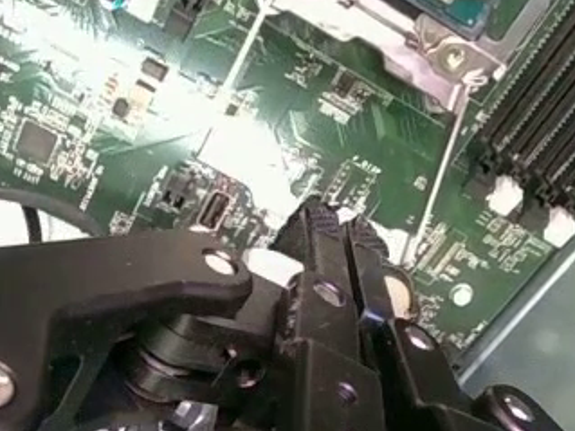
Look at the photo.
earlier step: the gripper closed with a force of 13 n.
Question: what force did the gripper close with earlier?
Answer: it closed with a force of 13 n.

Question: Next: the surface at (258, 40) or the surface at (512, 424), which is closer to the camera?
Answer: The surface at (512, 424)

Question: how far past the surface at (244, 275) is the spot @ (428, 29), depth-wise
Answer: 0.087 m

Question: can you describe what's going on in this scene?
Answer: a black gripper is reaching in over a circuit board covered in small electronic parts. there's a metal bracket with thin metal rods near the top and a row of long dark slots on the right. bright light is glaring off parts of the board.

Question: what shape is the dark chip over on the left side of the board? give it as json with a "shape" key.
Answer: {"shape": "square"}

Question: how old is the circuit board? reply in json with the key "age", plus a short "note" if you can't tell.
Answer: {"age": null, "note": "can't tell the board's age from a photo"}

